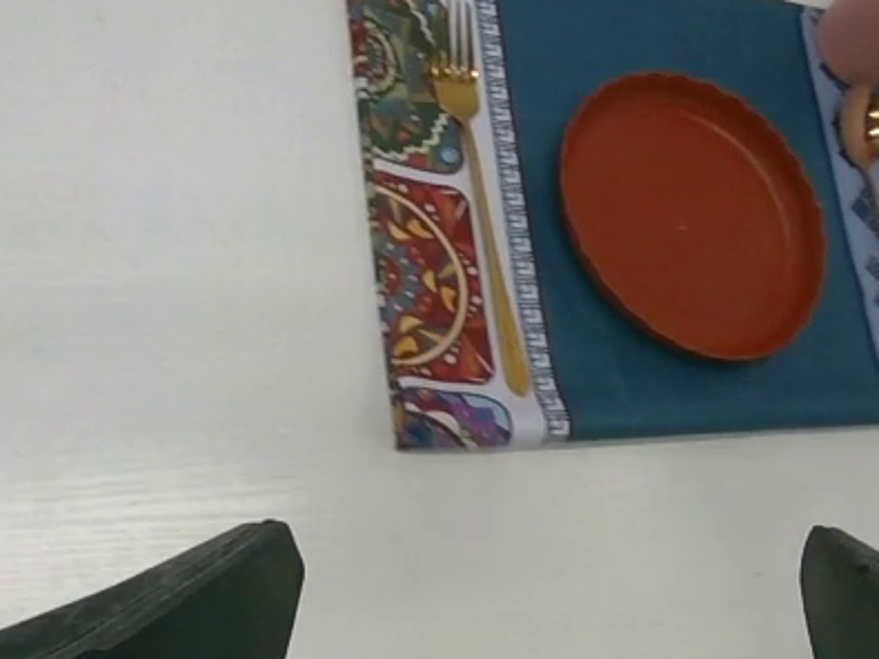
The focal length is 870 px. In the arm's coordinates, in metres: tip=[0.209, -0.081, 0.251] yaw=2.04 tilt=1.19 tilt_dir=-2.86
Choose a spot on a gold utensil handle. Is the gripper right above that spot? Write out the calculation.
Gold utensil handle: at (510, 343)
Going straight down, the gripper lands at: (308, 614)
Offset right in the picture ≈ 0.084 m
Offset up in the picture ≈ 0.135 m
Picture right, in the arm's axes = (cos(yaw), sin(yaw)) = (cos(2.04), sin(2.04)) = (-0.452, 0.892)
Picture up, in the arm's axes = (-sin(yaw), cos(yaw)) = (-0.892, -0.452)
Move = offset right × picture right + offset up × picture up = 0.084 × (-0.452, 0.892) + 0.135 × (-0.892, -0.452) = (-0.158, 0.014) m
New position = tip + move = (0.209, -0.081) + (-0.158, 0.014) = (0.051, -0.067) m
Length of the move = √((-0.158)² + 0.014²) = 0.159 m
Lined up (within 0.02 m)? 0.159 ≥ 0.02, so no
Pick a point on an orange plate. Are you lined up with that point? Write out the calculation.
Orange plate: at (688, 201)
Going straight down, the gripper lands at: (308, 614)
Offset right in the picture ≈ 0.193 m
Offset up in the picture ≈ 0.243 m
Picture right, in the arm's axes = (cos(yaw), sin(yaw)) = (cos(2.04), sin(2.04)) = (-0.452, 0.892)
Picture up, in the arm's axes = (-sin(yaw), cos(yaw)) = (-0.892, -0.452)
Move = offset right × picture right + offset up × picture up = 0.193 × (-0.452, 0.892) + 0.243 × (-0.892, -0.452) = (-0.304, 0.062) m
New position = tip + move = (0.209, -0.081) + (-0.304, 0.062) = (-0.095, -0.019) m
Length of the move = √((-0.304)² + 0.062²) = 0.310 m
Lined up (within 0.02 m)? 0.310 ≥ 0.02, so no
